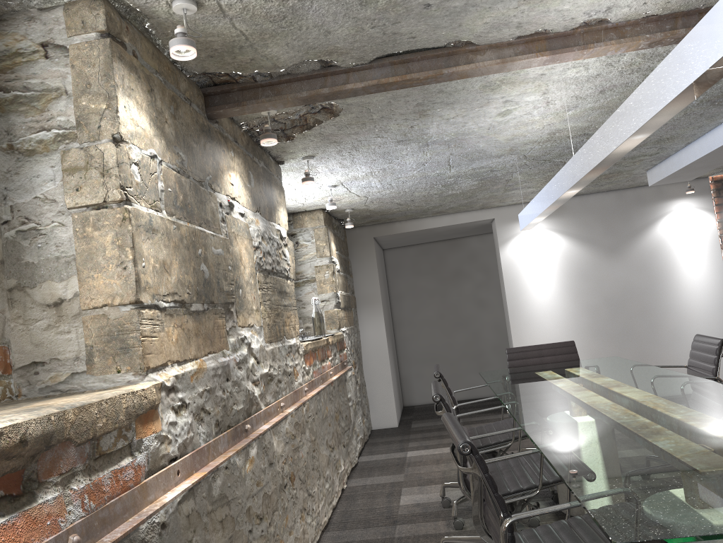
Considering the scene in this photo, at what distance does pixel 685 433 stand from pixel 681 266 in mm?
5040

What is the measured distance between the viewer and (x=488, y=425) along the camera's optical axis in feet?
12.3

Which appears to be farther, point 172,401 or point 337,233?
point 337,233

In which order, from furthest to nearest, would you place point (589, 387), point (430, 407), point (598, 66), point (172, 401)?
1. point (430, 407)
2. point (589, 387)
3. point (598, 66)
4. point (172, 401)

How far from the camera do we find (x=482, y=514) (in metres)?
1.99

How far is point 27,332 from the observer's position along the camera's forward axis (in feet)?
5.53

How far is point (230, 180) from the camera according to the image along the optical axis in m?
2.68

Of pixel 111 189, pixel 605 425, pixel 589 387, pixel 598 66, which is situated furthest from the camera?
pixel 589 387

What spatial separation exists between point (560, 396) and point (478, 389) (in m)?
5.10

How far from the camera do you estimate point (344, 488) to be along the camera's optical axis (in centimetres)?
441

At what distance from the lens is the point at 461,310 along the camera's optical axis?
25.9 ft

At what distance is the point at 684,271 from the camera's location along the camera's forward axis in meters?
6.34

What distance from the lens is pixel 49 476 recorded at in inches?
46.8

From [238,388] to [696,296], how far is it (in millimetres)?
5498

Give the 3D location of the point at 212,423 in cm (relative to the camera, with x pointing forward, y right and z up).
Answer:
(208, -49, -50)

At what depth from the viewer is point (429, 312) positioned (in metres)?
7.94

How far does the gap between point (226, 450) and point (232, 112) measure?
1315mm

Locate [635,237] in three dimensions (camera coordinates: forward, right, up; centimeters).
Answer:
(641, 281, 35)

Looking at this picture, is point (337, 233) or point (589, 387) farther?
point (337, 233)

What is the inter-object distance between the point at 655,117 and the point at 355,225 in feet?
16.2

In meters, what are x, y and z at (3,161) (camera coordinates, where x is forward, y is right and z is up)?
(1.73, -0.99, 0.30)

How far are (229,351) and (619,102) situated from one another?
2476 mm
